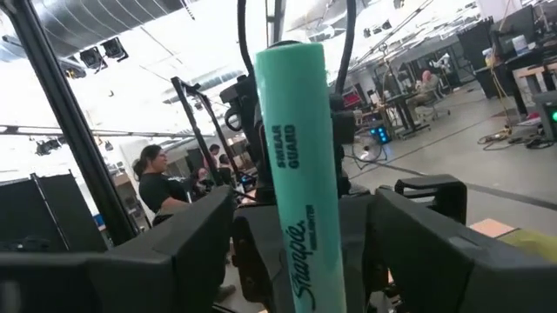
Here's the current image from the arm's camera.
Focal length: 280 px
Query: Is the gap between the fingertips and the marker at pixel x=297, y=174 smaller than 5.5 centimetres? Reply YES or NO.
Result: YES.
